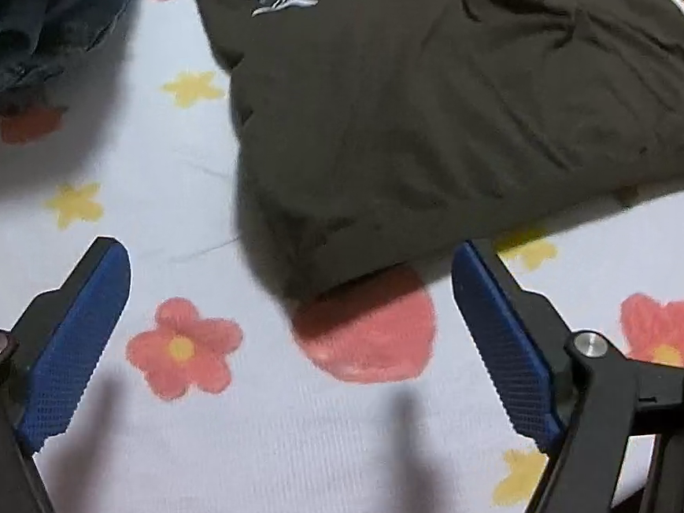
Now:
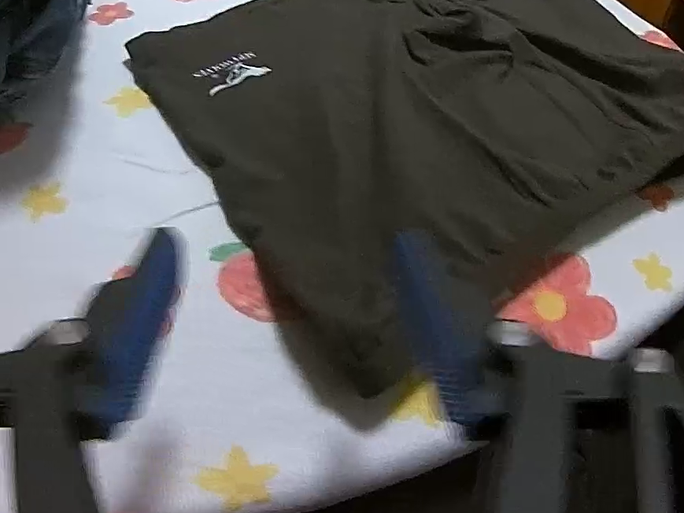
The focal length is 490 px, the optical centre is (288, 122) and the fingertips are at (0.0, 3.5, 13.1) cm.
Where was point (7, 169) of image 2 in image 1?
[34, 161]
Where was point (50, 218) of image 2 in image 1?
[81, 225]
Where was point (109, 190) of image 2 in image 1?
[156, 198]
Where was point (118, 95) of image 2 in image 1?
[175, 81]
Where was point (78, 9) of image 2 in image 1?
out of view
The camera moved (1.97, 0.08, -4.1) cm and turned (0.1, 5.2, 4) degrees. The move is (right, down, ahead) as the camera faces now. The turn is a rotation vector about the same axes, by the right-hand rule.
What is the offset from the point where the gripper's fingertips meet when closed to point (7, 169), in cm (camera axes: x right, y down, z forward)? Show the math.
Same point in image 1: (34, 161)
Lens distortion: too large to triangulate
Depth by eye ≈ 21.0 cm
Right of the camera ≈ -13.7 cm
Down from the camera ≈ 2.3 cm
Offset = (right, down, depth) - fingertips = (-13.7, 2.3, 21.0) - (0.0, 3.5, 13.1) = (-13.7, -1.2, 7.9) cm
Between the fingers? no
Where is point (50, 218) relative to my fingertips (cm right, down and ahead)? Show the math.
Same point in image 1: (81, 225)
Lens distortion: noticeable, but triangulation still works here
Corrected for the turn = (81, 225) rotated by (-0.1, -5.2, -4) degrees = (35, 247)
Parallax in y = 247 - 218 = 29 px
Pixels from centre = 247 - 122 = 125 px
Depth = (focal length * move down - pixels from centre * move ahead) / parallax = (490 * 0.08 - 125 * (-4.1)) / 29 = (39.2 - (-512.5)) / 29 = 551.7 / 29 = 19.0 cm
Right of the camera ≈ -10.2 cm
Down from the camera ≈ 4.1 cm
Offset = (right, down, depth) - fingertips = (-10.2, 4.1, 19.0) - (0.0, 3.5, 13.1) = (-10.2, 0.6, 5.9) cm
Between the fingers? no
